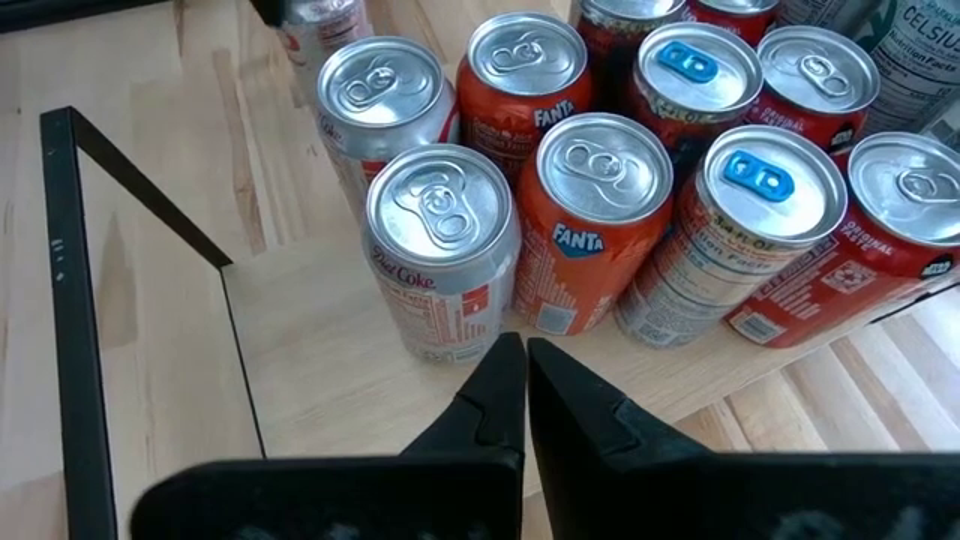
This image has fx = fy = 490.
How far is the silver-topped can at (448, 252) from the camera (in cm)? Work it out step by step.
True size ≈ 5.7 cm
Edge pixels: (366, 252), (518, 252)
Size in the image = 518 - 366 = 152 px
Depth = focal length · true size / size in the image = 490 · 5.7 / 152 = 18.4 cm
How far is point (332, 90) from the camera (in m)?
0.208
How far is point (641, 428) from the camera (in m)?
0.065
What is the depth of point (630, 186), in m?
0.189
